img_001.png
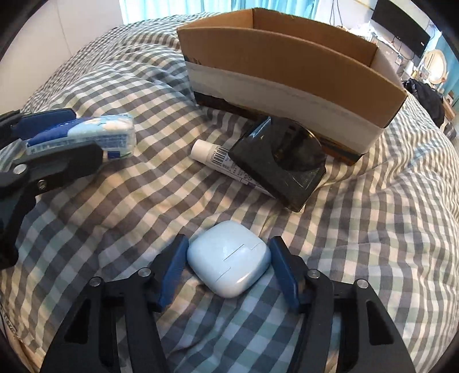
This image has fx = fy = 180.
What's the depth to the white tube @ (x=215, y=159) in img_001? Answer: The white tube @ (x=215, y=159) in img_001 sits 151mm from the camera.
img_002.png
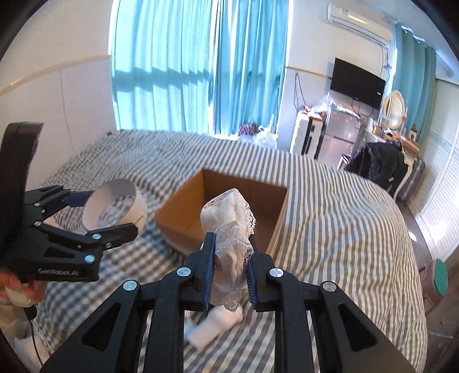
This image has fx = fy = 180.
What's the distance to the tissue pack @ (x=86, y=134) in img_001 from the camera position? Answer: The tissue pack @ (x=86, y=134) in img_001 appears at a camera distance of 66mm.
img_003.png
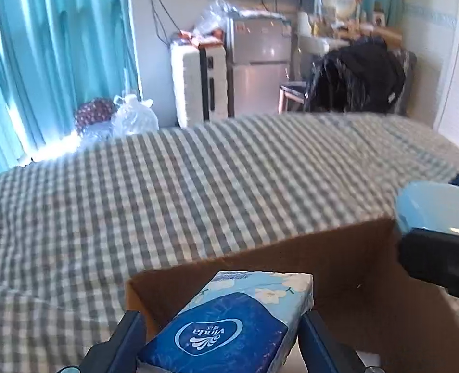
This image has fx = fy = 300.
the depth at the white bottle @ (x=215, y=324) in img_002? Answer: As far as I can tell, the white bottle @ (x=215, y=324) in img_002 is 213mm from the camera.
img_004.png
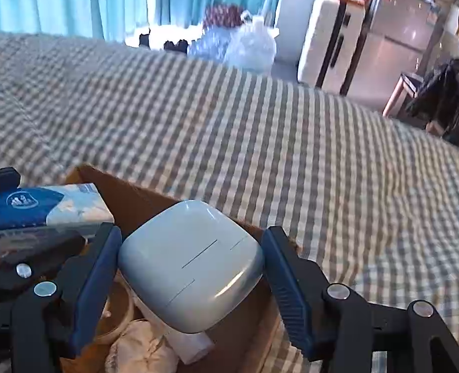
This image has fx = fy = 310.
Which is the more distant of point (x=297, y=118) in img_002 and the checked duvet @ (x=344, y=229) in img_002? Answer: Of point (x=297, y=118) in img_002 and the checked duvet @ (x=344, y=229) in img_002, the one sitting further away is point (x=297, y=118) in img_002.
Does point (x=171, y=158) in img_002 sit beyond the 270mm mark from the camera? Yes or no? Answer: Yes.
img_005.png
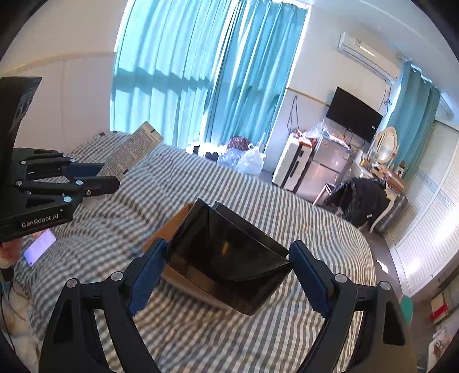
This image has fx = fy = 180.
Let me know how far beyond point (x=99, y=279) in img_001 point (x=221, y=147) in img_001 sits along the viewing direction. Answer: Point (x=221, y=147) in img_001 sits deeper in the scene than point (x=99, y=279) in img_001, by 94mm.
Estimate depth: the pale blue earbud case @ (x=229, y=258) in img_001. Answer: In camera coordinates, the pale blue earbud case @ (x=229, y=258) in img_001 has a depth of 101mm.
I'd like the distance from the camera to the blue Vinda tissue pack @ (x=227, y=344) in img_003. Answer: The picture puts the blue Vinda tissue pack @ (x=227, y=344) in img_003 at a depth of 87mm.
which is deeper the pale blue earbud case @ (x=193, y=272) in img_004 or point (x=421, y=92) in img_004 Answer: Comparing how far the pale blue earbud case @ (x=193, y=272) in img_004 and point (x=421, y=92) in img_004 are from the camera, the farther is point (x=421, y=92) in img_004.
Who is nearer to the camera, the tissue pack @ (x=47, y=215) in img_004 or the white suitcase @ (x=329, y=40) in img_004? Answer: Between the tissue pack @ (x=47, y=215) in img_004 and the white suitcase @ (x=329, y=40) in img_004, the one that comes first in depth is the tissue pack.
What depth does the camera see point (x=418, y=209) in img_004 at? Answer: Point (x=418, y=209) in img_004 has a depth from the camera of 413mm.
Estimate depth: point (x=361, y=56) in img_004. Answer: Looking through the camera, point (x=361, y=56) in img_004 is about 1582mm away.
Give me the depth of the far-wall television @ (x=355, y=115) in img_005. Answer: The estimated depth of the far-wall television @ (x=355, y=115) in img_005 from the camera is 1596mm.
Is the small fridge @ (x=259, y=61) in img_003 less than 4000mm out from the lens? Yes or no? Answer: Yes.
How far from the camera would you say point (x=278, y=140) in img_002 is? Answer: Point (x=278, y=140) in img_002 lies at roughly 2239mm from the camera.
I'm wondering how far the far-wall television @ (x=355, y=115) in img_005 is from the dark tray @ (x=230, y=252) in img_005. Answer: The distance from the dark tray @ (x=230, y=252) in img_005 to the far-wall television @ (x=355, y=115) in img_005 is 2344mm.
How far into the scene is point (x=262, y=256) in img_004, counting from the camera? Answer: From where the picture was taken, point (x=262, y=256) in img_004 is about 110mm away.
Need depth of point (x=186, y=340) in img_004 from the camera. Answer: The range from the camera to point (x=186, y=340) in img_004 is 216mm.
